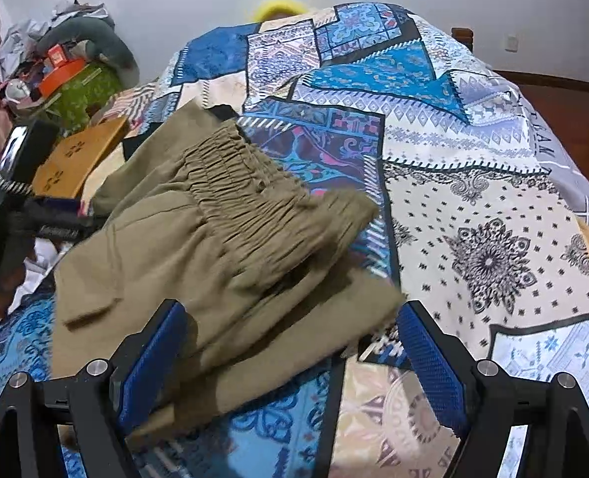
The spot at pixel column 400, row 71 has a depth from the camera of 48.2 cm.
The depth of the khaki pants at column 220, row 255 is 13.7 cm.
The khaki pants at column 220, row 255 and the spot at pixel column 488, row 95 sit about 44.9 cm from each other.
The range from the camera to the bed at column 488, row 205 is 28.1 cm.
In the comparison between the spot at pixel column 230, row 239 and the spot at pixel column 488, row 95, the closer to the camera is the spot at pixel column 230, row 239.
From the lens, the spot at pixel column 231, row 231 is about 14.3 cm away.
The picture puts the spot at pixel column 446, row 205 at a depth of 30.0 cm.
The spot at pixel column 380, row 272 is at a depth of 19.5 cm.
